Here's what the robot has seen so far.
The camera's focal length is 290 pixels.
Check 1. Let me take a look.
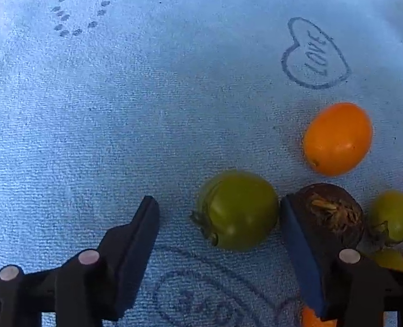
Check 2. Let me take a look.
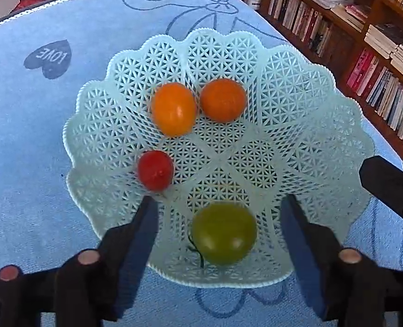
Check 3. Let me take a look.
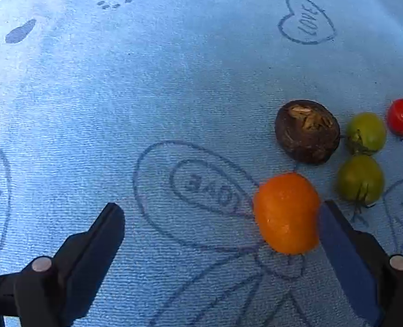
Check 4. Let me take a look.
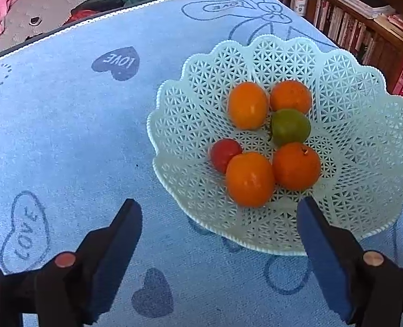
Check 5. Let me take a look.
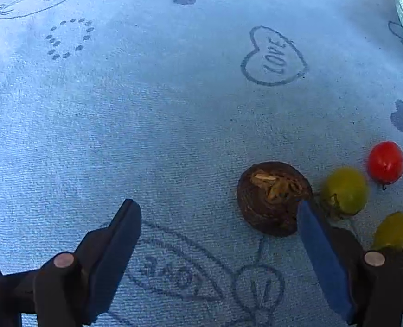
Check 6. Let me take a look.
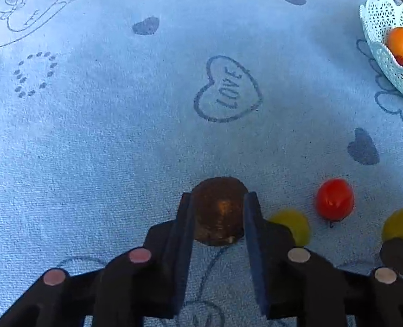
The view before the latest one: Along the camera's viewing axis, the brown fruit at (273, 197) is 13.6 cm out.
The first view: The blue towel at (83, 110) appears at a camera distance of 15.0 cm.
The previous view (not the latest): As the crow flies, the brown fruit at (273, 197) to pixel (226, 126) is 6.5 cm.
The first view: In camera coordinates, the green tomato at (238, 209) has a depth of 11.0 cm.
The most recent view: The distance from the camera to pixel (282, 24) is 30.0 cm.
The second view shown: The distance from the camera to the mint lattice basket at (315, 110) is 22.8 cm.
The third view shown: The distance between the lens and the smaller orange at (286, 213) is 12.3 cm.
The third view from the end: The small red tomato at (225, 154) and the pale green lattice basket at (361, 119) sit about 13.6 cm from each other.
